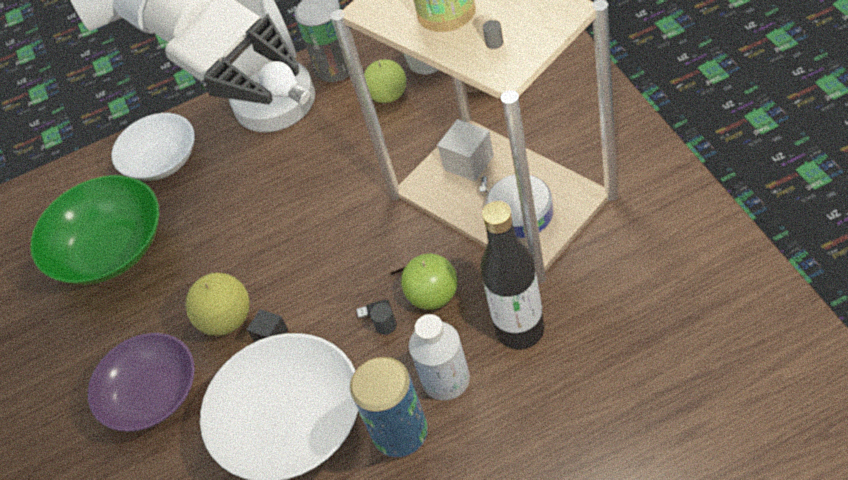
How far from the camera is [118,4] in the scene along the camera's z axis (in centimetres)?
112.5

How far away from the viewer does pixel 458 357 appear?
1212 millimetres

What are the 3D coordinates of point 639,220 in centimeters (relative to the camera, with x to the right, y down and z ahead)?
(27.5, -2.5, 136.4)

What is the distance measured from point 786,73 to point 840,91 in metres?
0.122

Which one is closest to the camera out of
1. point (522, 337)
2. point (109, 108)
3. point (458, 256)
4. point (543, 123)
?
point (522, 337)

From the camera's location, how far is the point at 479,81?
1.103 m

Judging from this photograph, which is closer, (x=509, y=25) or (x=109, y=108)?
(x=509, y=25)

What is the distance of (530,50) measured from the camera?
1117 millimetres

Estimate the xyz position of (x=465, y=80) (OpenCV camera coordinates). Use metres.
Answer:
(0.043, -0.167, 1.119)

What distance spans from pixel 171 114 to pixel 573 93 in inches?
23.29

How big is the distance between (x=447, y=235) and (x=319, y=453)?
1.119 ft

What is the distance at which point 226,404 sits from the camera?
1285 mm

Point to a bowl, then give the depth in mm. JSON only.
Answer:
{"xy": [279, 407], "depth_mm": 1289}

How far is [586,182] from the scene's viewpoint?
1403 mm

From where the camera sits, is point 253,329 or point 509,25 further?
point 253,329

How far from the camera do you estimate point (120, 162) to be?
1.560m

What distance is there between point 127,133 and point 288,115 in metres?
0.244

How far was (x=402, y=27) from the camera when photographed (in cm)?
117.4

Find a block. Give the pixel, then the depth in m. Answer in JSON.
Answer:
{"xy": [266, 326], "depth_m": 1.329}
